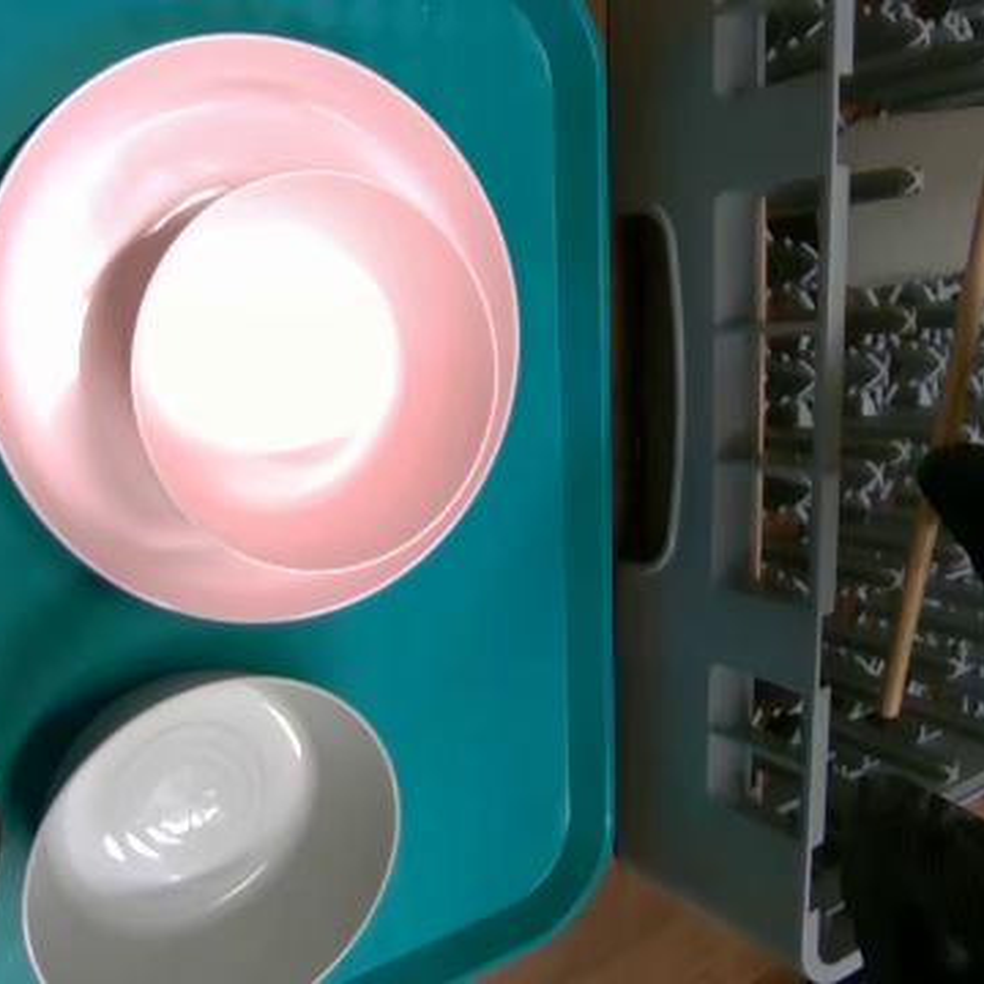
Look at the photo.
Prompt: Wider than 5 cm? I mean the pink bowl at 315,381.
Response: yes

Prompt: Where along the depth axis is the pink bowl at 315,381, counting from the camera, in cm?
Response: The distance between the lens and the pink bowl at 315,381 is 31.1 cm.

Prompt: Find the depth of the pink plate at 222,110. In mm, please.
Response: The camera is separated from the pink plate at 222,110 by 280 mm.

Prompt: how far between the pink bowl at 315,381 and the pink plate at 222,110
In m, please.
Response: In the real scene, the pink bowl at 315,381 and the pink plate at 222,110 are separated by 0.091 m, point to point.

